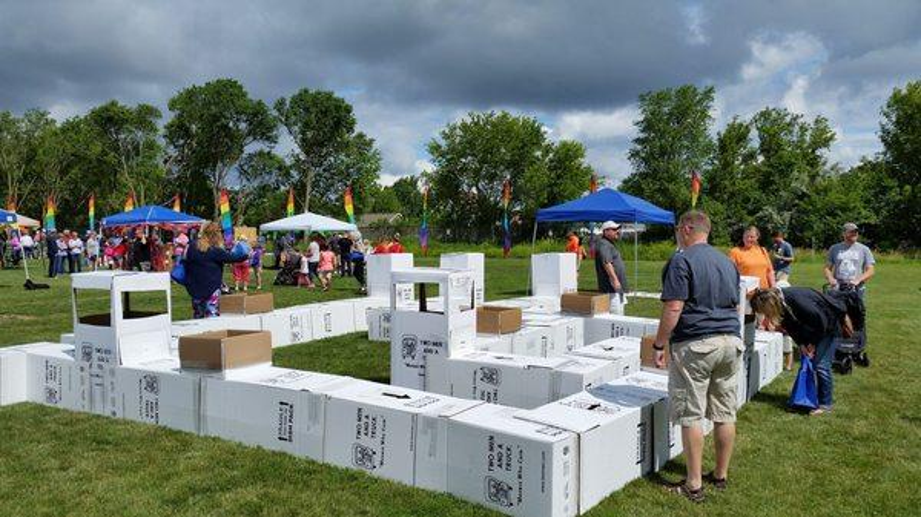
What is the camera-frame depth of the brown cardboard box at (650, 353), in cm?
535.2
